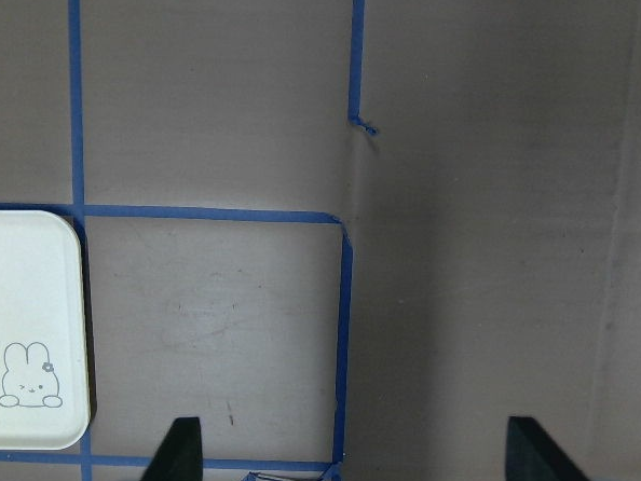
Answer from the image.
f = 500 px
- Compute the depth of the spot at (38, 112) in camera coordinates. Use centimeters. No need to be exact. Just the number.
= 44
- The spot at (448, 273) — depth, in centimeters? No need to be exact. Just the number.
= 46
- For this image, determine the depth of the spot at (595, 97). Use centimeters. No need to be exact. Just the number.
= 44
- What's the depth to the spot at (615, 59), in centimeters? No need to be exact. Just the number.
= 43
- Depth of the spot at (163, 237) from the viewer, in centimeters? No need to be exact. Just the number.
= 45
